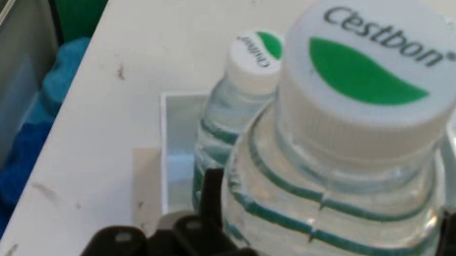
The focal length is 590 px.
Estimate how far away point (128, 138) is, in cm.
48.7
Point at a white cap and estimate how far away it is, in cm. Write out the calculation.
Position in the image: (254, 64)
Opposite edges: (250, 93), (257, 30)
Span in pixels = sqrt((257 - 250)^2 + (93 - 30)^2) = 63 px
True span ≈ 3.1 cm
Distance = focal length * true span / span in pixels = 590 * 3.1 / 63 = 29.0 cm
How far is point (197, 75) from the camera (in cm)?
53.0
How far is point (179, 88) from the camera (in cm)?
52.1
